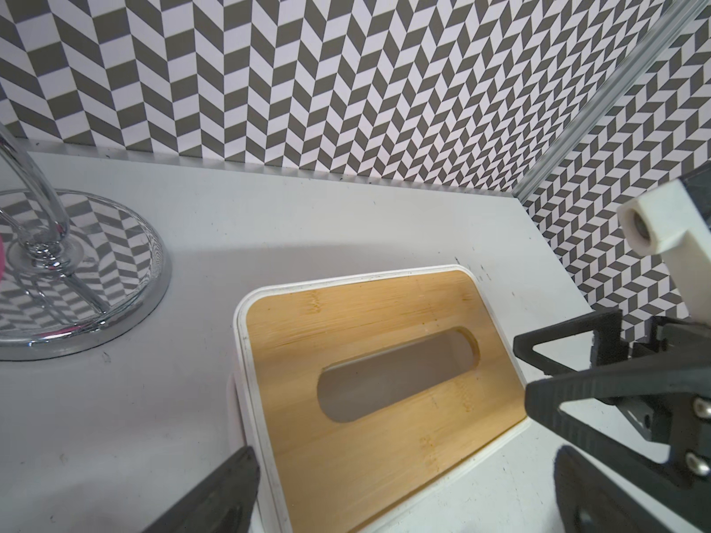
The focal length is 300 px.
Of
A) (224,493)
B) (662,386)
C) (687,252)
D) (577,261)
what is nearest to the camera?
(224,493)

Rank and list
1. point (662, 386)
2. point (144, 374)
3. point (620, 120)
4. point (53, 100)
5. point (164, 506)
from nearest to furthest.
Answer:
point (662, 386), point (164, 506), point (144, 374), point (53, 100), point (620, 120)

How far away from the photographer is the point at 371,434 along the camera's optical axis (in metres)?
0.16

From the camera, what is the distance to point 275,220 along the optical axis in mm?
403

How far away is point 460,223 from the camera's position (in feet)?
1.87

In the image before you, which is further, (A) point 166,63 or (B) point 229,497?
(A) point 166,63

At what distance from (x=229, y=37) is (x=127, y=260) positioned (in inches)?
9.29

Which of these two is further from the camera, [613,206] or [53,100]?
[613,206]

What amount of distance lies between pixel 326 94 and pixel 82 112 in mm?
262

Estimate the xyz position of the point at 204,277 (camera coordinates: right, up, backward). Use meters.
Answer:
(-0.155, -0.013, -0.331)

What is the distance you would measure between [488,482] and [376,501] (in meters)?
0.24

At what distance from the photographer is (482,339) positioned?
0.698 feet

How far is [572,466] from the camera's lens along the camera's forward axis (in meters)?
0.07

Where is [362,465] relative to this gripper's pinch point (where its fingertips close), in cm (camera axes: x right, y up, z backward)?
(-0.7, -3.9, -5.4)

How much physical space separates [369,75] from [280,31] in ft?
0.40

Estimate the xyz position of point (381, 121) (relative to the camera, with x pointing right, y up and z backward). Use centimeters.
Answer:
(4.4, 21.2, -47.9)

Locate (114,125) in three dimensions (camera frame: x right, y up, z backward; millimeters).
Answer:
(-264, 145, -373)

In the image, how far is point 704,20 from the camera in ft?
1.50

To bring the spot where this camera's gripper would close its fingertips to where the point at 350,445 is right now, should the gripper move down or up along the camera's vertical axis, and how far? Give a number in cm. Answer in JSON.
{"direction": "down", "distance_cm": 3.1}

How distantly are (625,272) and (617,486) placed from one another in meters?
0.72

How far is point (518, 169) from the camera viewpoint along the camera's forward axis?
0.70 meters

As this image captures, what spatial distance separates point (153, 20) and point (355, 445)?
39.2 centimetres

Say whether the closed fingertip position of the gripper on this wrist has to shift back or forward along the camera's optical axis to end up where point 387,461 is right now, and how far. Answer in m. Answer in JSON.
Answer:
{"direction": "forward", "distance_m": 0.059}

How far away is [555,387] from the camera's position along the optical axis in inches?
5.08

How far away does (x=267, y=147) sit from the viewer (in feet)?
1.48

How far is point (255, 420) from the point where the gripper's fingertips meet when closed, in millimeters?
75

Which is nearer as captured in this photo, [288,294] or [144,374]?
[288,294]
